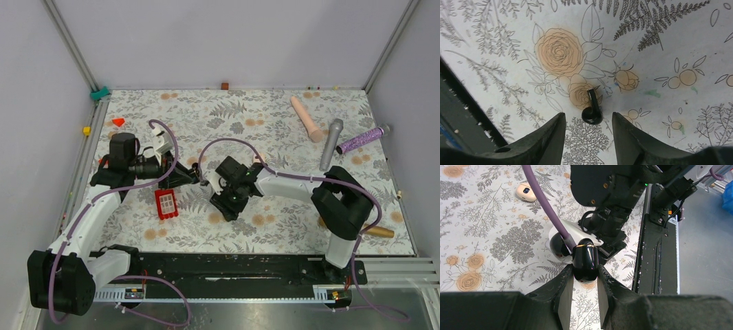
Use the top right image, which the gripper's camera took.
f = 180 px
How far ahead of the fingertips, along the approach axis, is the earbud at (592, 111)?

0.5 centimeters

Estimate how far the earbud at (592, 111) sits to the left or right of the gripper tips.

Right by 0.3 centimeters

